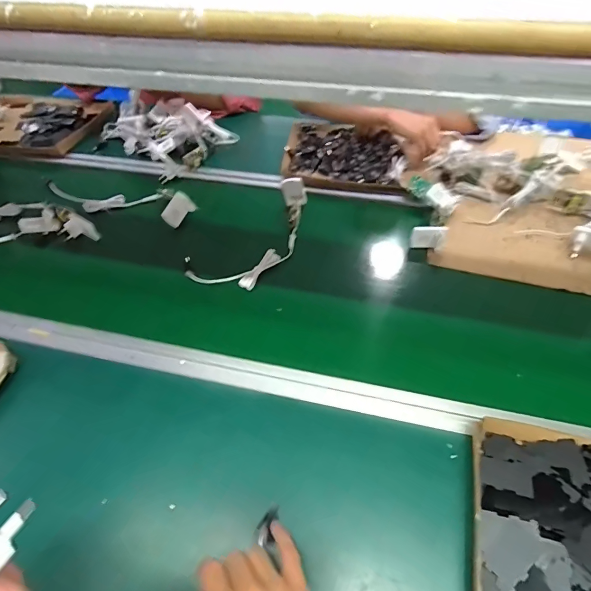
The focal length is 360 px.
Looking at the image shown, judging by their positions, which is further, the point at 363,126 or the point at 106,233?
the point at 363,126

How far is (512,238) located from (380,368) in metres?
0.494

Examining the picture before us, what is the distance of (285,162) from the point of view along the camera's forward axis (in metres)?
0.799

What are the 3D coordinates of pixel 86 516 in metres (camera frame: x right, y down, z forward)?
(-0.236, 0.249, 0.409)

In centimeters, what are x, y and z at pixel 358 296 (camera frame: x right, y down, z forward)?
(17.1, 0.2, 98.0)

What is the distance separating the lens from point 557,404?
82.5cm

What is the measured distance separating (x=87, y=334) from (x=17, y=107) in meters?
0.895

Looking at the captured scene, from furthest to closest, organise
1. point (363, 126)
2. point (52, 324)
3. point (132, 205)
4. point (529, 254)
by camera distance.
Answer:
point (363, 126) → point (132, 205) → point (529, 254) → point (52, 324)

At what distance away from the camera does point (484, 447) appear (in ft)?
1.352

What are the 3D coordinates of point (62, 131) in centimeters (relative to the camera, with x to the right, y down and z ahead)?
(-59.2, -41.8, 92.4)

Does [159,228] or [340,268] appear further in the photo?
[340,268]

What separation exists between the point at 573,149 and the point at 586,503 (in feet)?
2.496

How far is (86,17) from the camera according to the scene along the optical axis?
0.707 ft

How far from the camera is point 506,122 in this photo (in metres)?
1.486

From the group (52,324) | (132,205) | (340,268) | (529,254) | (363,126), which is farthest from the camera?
(340,268)

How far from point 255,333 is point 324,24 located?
0.744 m

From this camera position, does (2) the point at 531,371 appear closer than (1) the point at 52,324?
No

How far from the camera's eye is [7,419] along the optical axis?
47.1cm

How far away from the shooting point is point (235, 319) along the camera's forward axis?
0.839m

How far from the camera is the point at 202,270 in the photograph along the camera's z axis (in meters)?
0.743

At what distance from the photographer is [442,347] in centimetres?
98.3

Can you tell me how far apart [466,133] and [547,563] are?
2.725ft

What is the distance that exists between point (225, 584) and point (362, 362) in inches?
29.95
